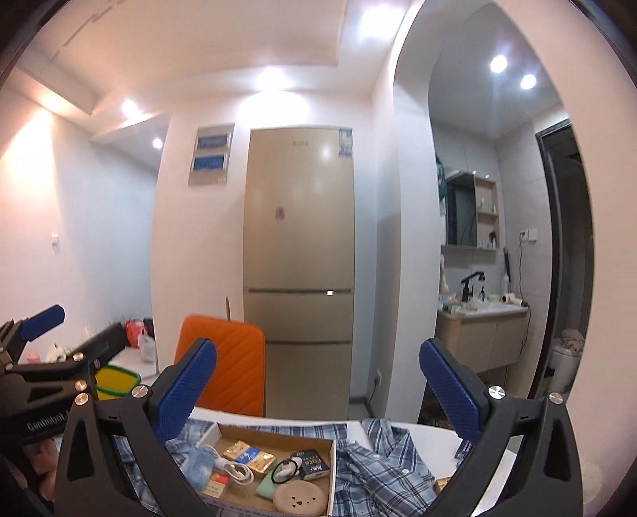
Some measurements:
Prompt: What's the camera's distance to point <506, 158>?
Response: 1.51 m.

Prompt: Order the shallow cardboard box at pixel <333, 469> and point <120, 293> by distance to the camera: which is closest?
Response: The shallow cardboard box at pixel <333, 469>.

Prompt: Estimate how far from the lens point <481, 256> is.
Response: 1.62 m.

